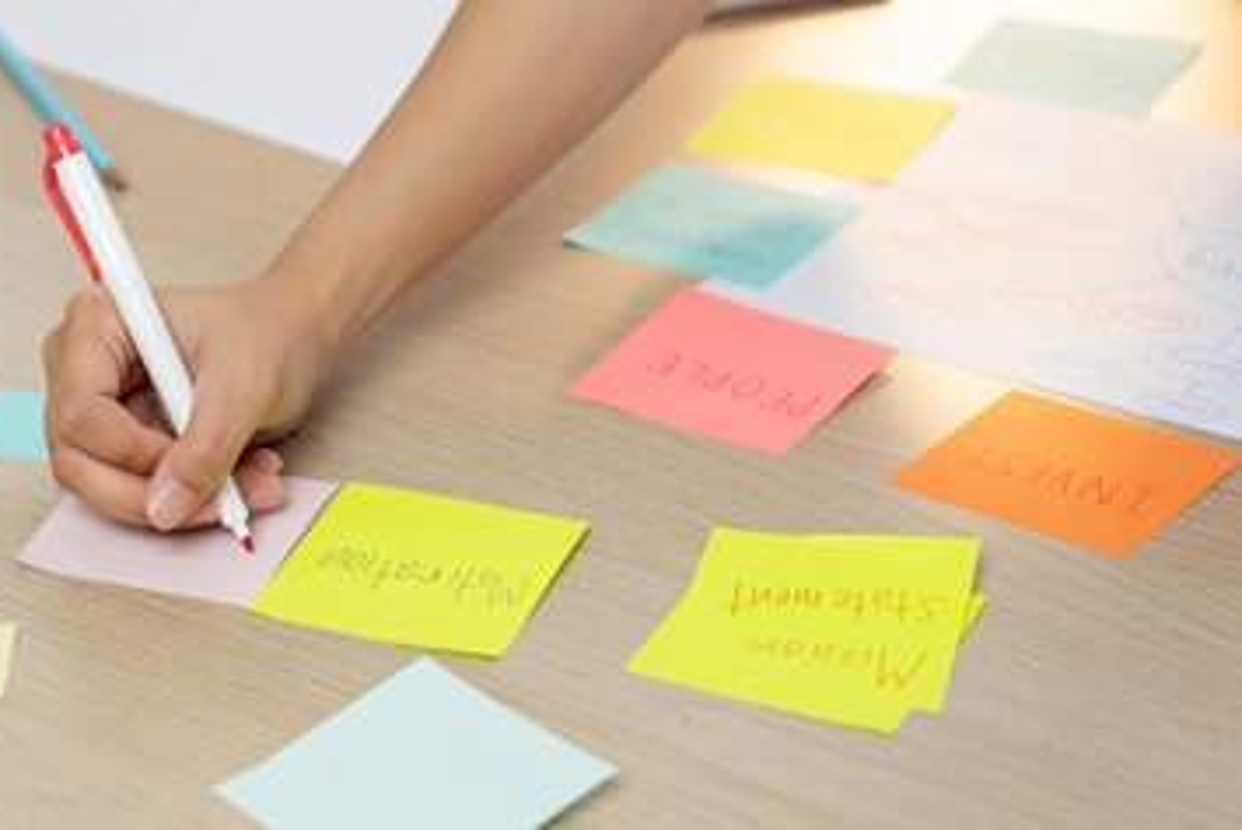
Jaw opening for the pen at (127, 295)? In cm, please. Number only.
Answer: 1.1
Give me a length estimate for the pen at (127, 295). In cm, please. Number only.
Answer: 14.4
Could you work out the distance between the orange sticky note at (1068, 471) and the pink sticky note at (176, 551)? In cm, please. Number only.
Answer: 26.9
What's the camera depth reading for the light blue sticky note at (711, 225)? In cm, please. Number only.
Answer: 133.2
